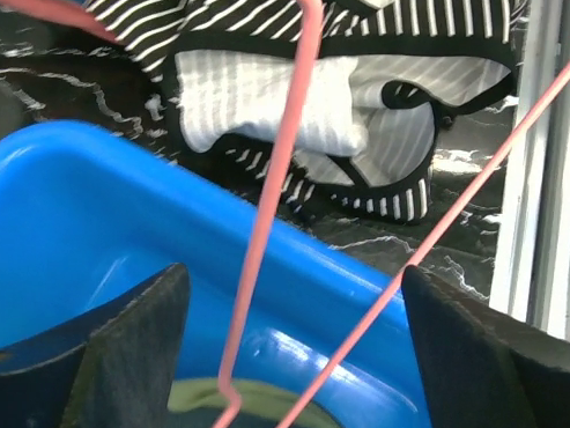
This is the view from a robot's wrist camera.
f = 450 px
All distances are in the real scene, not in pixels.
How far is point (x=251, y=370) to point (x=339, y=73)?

approx 20.0 cm

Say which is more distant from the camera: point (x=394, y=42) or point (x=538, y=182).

That's point (x=538, y=182).

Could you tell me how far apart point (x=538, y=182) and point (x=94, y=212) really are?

Roughly 32.6 cm in a straight line.

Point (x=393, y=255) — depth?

Looks like 33.1 cm.

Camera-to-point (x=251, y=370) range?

Its depth is about 30.4 cm.

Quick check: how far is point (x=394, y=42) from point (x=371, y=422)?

That's roughly 24.0 cm.

